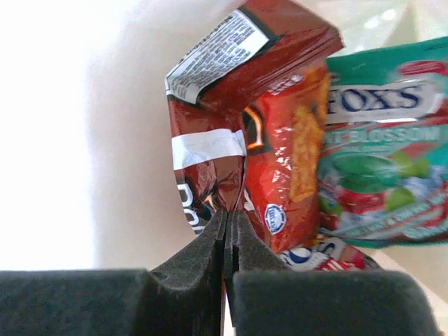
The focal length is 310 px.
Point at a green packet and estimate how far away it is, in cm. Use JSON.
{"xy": [398, 136], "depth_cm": 22.5}
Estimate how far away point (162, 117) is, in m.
0.215
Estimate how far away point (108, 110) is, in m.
0.195
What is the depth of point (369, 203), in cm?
24.2
